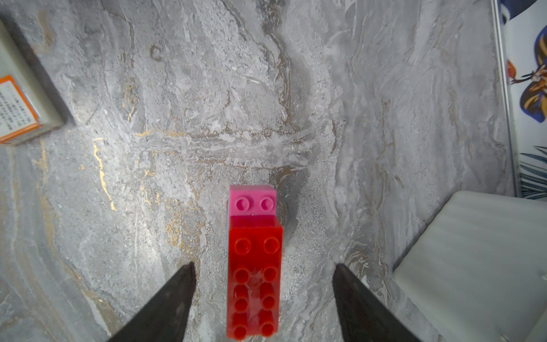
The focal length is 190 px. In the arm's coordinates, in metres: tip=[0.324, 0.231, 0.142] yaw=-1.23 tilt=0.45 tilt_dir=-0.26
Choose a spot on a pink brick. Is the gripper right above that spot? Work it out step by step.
Pink brick: pixel (253, 200)
Where the gripper would land: (260, 261)
Offset right in the picture ≈ 0.000 m
Offset up in the picture ≈ 0.028 m
Picture right, in the arm's axes = (cos(yaw), sin(yaw)) = (cos(-1.23), sin(-1.23)) = (0.334, -0.942)
Picture up, in the arm's axes = (-sin(yaw), cos(yaw)) = (0.942, 0.334)
Move = offset right × picture right + offset up × picture up = 0.000 × (0.334, -0.942) + 0.028 × (0.942, 0.334) = (0.026, 0.009) m
Goal = tip + move = (0.324, 0.231) + (0.026, 0.009) = (0.350, 0.240) m
Length of the move = √(0.026² + 0.009²) = 0.028 m
Lined up (within 0.02 m)? 0.028 ≥ 0.02, so no
